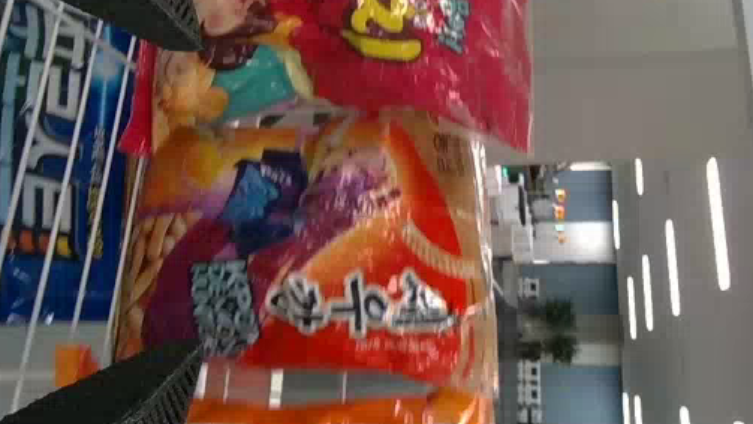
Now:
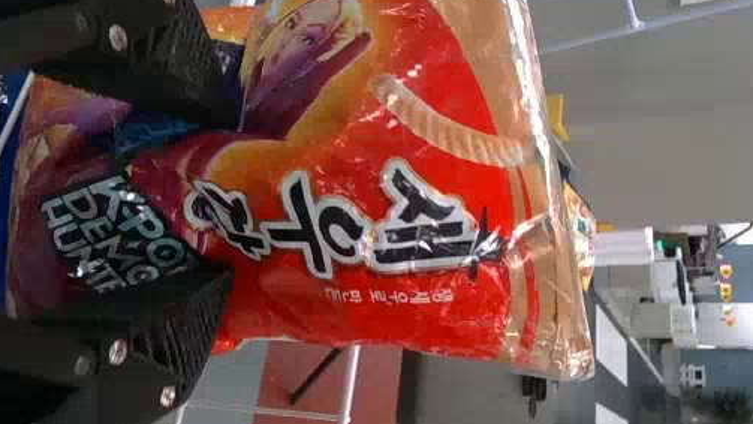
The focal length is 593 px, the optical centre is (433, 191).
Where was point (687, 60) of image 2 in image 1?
[538, 28]
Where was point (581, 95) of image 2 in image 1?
hidden
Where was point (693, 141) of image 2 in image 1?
[539, 97]
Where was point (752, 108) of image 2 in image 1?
[586, 74]
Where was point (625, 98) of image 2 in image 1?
hidden
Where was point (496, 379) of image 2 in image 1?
hidden
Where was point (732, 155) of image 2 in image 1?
[569, 109]
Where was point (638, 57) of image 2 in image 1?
hidden
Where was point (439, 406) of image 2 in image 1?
hidden
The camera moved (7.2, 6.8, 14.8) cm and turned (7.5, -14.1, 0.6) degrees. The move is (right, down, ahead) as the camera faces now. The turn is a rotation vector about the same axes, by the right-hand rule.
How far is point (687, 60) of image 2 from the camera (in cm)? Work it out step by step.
Match in image 1: (538, 28)
Lens distortion: small
With the camera's turn undone = (538, 28) rotated by (-7.5, 14.1, -0.6) degrees = (692, 98)
Shift in y = 98 - 60 = 38 px
Pixels from centre = 98 - 191 = -93 px
Depth = (focal length * move down - pixels from centre * move ahead) / shift = (593 * 6.8 - (-93) * 14.8) / 38 = (4032.4 - (-1376.4)) / 38 = 5408.8 / 38 = 142.3 cm
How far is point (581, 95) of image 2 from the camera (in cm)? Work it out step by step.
Match in image 1: hidden, so can't triangulate
Depth by eye ~ 153.4 cm
